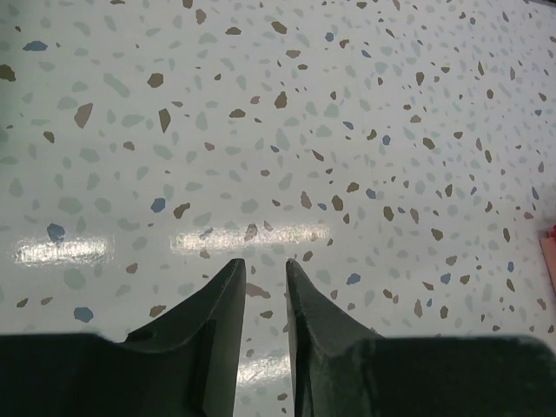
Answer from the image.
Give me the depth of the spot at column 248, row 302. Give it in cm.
about 33.7 centimetres

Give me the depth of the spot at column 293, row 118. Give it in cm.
about 40.1 centimetres

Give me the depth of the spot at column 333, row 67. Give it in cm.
about 43.8 centimetres

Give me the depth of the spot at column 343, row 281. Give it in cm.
about 37.7 centimetres

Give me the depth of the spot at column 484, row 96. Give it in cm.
about 53.0 centimetres

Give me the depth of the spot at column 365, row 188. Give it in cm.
about 41.4 centimetres

